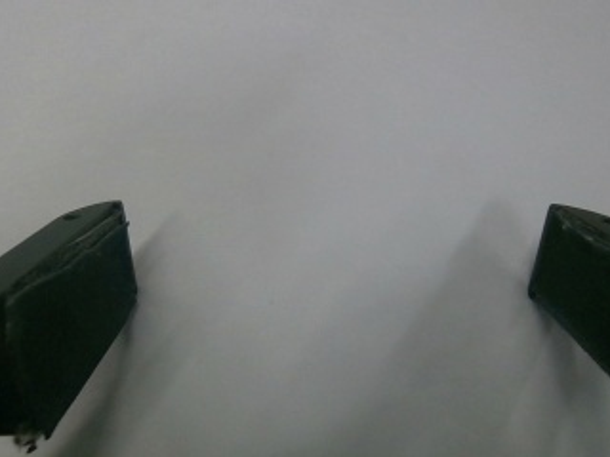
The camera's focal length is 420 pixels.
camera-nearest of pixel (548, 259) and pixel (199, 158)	Pixel (548, 259).
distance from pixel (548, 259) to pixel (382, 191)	46 mm.
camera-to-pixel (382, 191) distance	119 mm.
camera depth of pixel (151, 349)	90 mm.
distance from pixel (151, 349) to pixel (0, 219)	60 mm.
